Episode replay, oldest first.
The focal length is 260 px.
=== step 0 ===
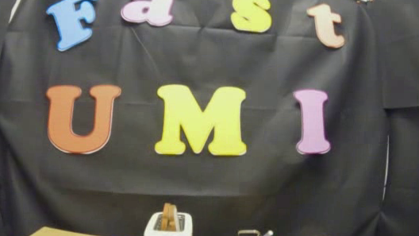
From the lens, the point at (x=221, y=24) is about 1099 millimeters away.
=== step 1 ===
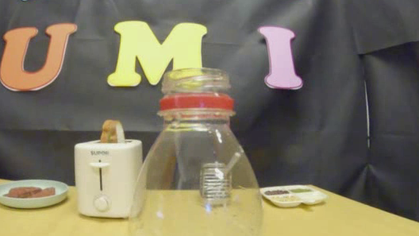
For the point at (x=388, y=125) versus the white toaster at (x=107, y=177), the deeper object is the point at (x=388, y=125).
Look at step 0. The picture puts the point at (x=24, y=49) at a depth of 959 millimeters.
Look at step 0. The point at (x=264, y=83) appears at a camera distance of 1062 millimeters.
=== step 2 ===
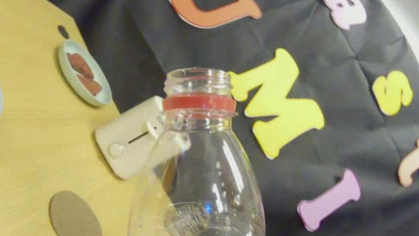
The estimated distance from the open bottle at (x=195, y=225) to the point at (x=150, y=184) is 26 millimeters.
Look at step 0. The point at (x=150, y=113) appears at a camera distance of 982 millimeters.
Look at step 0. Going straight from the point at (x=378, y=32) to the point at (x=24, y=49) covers 1793 millimeters.
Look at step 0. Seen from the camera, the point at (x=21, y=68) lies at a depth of 937 millimeters.
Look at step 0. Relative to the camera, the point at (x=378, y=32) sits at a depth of 1139 millimeters.
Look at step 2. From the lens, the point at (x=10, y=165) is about 221 millimeters away.
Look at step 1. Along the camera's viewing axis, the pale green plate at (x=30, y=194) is 464 millimeters out.
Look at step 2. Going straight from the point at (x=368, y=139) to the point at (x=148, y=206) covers 1110 millimeters.
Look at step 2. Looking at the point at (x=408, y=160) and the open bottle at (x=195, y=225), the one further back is the point at (x=408, y=160).
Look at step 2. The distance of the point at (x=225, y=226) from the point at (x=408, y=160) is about 1322 millimeters.
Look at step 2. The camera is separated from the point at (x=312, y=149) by 905 millimeters.
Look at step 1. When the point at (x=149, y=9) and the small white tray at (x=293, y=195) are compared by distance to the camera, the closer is the small white tray at (x=293, y=195).
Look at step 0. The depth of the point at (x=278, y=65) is 1087 millimeters.
